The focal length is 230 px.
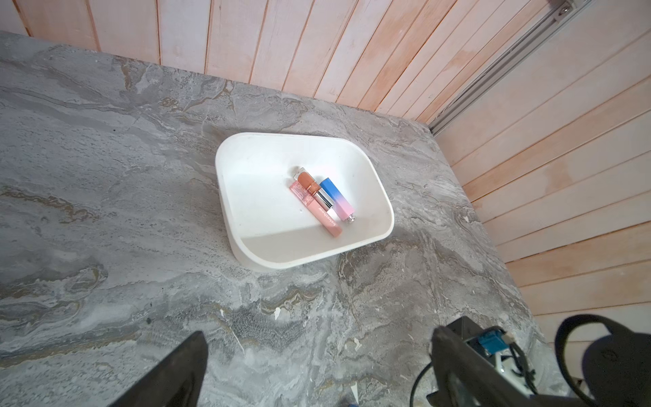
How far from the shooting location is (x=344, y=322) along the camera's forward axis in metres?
0.30

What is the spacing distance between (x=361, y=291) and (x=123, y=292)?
0.28 meters

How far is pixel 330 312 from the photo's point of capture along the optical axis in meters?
0.30

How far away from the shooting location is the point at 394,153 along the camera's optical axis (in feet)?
1.83

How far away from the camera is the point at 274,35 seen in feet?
1.25

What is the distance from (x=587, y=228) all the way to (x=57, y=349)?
0.90 metres

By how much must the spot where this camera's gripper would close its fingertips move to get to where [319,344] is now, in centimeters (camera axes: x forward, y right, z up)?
(18.3, 0.0, -10.6)

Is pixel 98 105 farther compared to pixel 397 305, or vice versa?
pixel 397 305

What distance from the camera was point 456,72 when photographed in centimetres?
60.1

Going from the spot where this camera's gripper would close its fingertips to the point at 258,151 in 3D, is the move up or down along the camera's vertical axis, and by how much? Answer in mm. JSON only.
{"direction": "up", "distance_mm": 122}

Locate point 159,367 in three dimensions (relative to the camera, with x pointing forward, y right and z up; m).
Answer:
(0.072, -0.050, -0.047)

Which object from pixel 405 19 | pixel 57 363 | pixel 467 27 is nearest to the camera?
pixel 57 363

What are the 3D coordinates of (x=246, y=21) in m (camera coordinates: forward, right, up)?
(0.352, -0.112, 0.269)

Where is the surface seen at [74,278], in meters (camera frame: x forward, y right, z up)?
(0.202, -0.218, -0.059)

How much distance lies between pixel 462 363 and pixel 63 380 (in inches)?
10.86

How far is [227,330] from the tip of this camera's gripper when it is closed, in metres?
0.19

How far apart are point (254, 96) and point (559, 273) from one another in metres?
0.81

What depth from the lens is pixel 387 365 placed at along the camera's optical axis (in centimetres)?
30.8

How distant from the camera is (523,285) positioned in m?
0.63

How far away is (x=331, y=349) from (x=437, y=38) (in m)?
0.60

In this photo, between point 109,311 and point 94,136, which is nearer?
point 109,311

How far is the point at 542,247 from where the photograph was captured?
0.59 metres

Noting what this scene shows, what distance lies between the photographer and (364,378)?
0.938 feet

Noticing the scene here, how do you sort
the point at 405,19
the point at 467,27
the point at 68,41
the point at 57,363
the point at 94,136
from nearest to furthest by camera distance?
the point at 57,363, the point at 94,136, the point at 68,41, the point at 405,19, the point at 467,27

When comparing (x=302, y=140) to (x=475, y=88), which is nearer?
(x=302, y=140)

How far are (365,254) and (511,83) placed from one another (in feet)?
2.04

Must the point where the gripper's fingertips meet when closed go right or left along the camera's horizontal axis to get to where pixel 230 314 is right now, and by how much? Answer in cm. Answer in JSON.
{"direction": "left", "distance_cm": 9.6}
